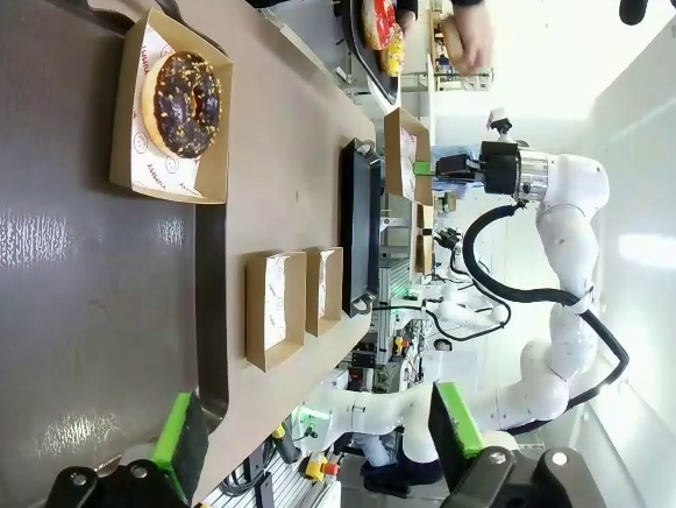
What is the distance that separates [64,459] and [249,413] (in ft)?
0.99

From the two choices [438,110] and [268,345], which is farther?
[438,110]

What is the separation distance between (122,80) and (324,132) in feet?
1.66

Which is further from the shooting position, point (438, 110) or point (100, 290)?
point (438, 110)

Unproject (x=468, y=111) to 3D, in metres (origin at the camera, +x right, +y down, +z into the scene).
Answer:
(1.386, -1.512, 4.158)

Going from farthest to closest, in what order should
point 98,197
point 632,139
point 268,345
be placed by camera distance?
point 632,139, point 268,345, point 98,197

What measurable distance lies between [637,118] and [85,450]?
12.210ft

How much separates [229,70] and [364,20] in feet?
0.81

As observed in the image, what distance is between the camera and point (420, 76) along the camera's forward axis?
13.060ft

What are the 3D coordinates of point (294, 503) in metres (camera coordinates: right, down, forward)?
(-0.120, 0.714, 1.056)

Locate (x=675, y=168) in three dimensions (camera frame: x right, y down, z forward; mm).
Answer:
(2229, -570, 2100)

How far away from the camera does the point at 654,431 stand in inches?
81.10

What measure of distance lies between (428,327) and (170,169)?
9.911ft

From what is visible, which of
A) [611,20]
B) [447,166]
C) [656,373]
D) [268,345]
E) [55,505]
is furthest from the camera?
[611,20]

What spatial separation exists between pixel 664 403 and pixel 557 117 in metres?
2.99

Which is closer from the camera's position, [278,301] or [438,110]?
[278,301]

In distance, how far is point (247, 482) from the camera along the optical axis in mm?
789

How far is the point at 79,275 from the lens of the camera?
26.1cm

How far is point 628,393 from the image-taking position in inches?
102.01

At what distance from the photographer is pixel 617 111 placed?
3.03 meters

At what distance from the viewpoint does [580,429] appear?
11.461 feet

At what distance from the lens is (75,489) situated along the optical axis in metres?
0.07

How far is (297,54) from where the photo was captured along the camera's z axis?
2.028 ft
